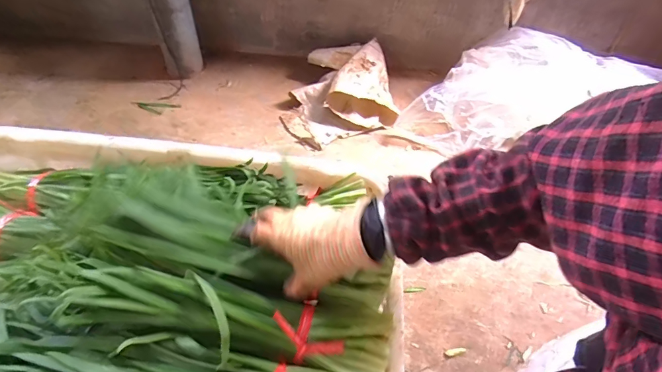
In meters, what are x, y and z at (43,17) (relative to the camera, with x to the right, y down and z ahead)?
(-0.950, -0.556, 1.315)

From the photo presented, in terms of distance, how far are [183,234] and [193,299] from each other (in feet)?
0.254

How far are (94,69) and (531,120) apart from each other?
4.380 ft

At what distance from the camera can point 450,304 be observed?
2.743ft

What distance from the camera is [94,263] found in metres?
0.420

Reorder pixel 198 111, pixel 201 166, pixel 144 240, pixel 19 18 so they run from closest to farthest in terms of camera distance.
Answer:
pixel 144 240
pixel 201 166
pixel 198 111
pixel 19 18

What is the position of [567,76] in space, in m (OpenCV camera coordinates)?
(0.643, -0.297, 1.081)

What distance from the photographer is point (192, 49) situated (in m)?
1.217

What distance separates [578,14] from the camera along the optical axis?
1.106 meters

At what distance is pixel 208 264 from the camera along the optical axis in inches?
16.70

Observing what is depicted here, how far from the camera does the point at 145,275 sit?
16.19 inches

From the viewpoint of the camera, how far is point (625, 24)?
1.112 meters

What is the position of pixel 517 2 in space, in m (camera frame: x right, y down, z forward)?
(0.511, -0.503, 1.091)

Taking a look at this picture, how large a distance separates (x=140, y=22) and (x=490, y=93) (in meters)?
1.135

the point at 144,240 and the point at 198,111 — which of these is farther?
the point at 198,111

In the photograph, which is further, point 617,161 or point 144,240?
point 144,240

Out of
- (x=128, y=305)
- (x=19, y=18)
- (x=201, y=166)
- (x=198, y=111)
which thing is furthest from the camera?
(x=19, y=18)

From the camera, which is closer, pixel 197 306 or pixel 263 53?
pixel 197 306

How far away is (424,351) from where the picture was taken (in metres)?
0.773

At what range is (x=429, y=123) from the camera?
43.29 inches

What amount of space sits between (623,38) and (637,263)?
1284 millimetres

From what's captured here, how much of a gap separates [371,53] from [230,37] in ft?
1.501
